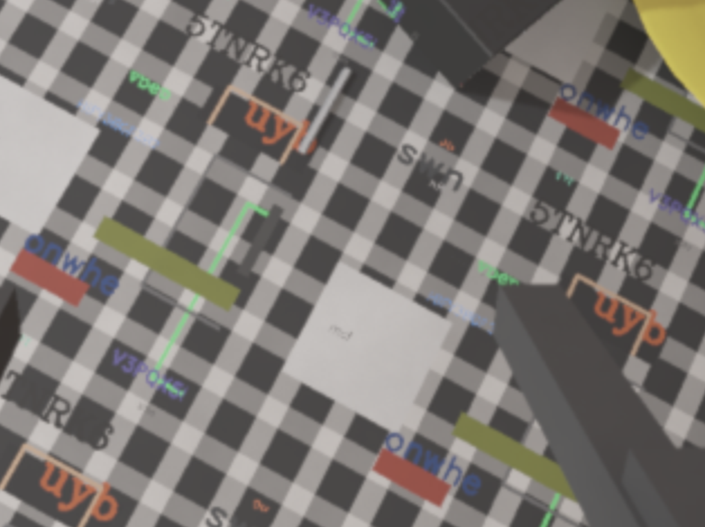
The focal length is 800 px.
Camera-to-point (x=293, y=364) range?
=> Estimated at 313 mm.
Determine the distance from point (x=376, y=209) to point (x=647, y=337).
=> Approximately 120 mm.
What's the camera depth reading for point (x=647, y=337)?
=> Somewhere near 337 mm.
I want to know how far point (x=147, y=93) is from the camera.
=> I'd estimate 307 mm.
At what distance from the camera does point (x=81, y=173) appear?
=> About 302 mm.
I'd like the distance from the camera to point (x=322, y=54).
=> Close to 320 mm.
depth of point (x=376, y=209)
=> Roughly 321 mm.
